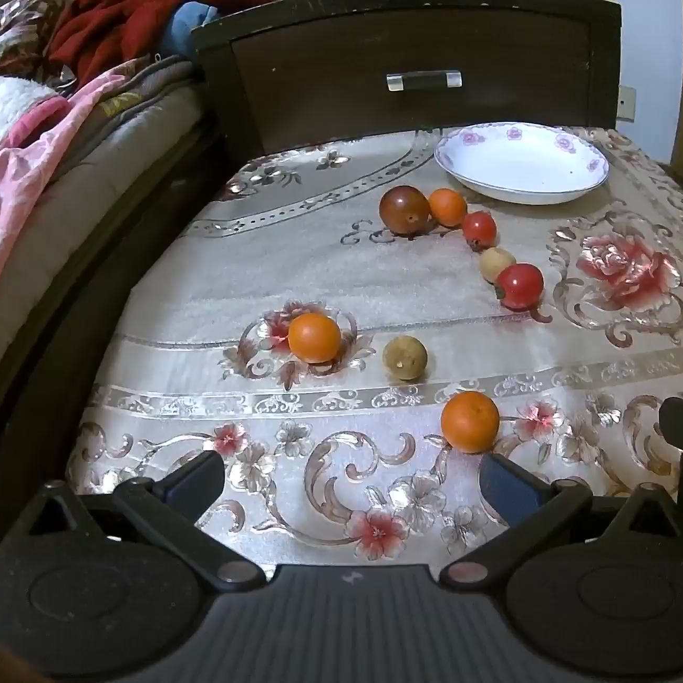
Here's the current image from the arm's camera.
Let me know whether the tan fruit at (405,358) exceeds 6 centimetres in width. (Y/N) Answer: N
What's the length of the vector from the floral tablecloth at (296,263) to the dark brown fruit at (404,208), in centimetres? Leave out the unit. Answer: 10.1
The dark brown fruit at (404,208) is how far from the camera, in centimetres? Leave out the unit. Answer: 29.8
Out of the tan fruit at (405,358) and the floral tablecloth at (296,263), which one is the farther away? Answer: floral tablecloth
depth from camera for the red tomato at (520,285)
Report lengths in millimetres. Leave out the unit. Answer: 234
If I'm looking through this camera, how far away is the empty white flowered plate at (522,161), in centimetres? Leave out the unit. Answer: 35.9
